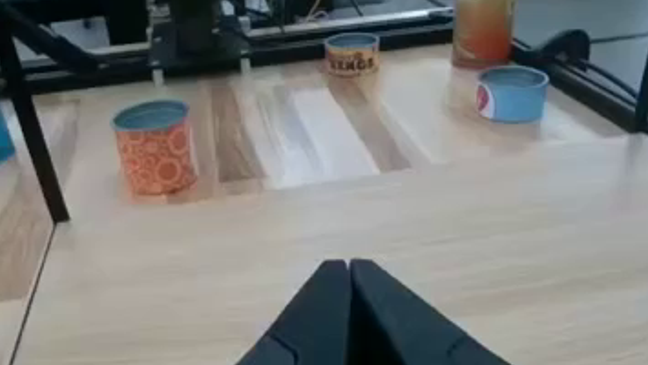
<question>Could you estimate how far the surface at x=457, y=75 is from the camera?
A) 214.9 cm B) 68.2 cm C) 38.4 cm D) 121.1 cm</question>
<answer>B</answer>
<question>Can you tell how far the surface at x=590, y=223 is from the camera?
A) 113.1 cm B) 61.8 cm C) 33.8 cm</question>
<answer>C</answer>
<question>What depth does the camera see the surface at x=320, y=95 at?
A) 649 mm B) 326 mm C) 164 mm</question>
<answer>A</answer>
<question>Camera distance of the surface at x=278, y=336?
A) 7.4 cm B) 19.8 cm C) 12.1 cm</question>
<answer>A</answer>
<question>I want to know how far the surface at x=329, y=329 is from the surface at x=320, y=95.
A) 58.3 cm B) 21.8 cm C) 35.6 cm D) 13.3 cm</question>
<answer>A</answer>
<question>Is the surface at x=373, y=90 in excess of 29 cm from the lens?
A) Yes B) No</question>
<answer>A</answer>
